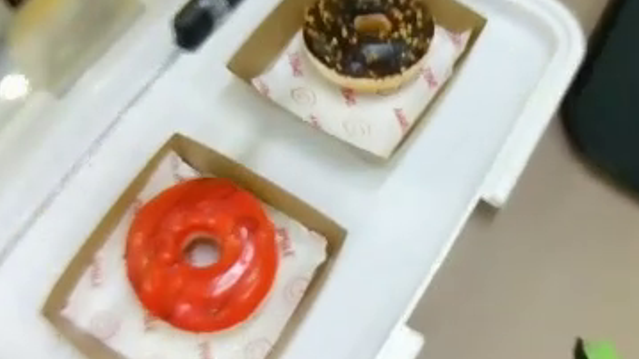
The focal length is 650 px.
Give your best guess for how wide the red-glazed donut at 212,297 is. ~8.8 cm
